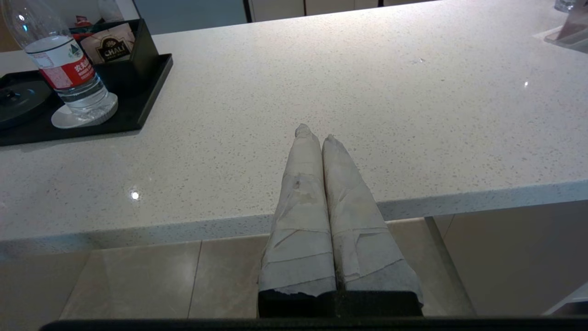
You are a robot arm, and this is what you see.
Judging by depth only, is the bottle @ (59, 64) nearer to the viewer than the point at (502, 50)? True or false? true
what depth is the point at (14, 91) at It's roughly 54.9 centimeters from the lens.
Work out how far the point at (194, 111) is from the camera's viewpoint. Maybe 49.1 centimeters.
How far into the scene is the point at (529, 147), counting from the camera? The point at (529, 147) sits about 37.3 centimeters away.
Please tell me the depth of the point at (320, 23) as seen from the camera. Close to 70.9 centimeters.
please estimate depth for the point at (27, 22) Close to 39.2 centimeters.
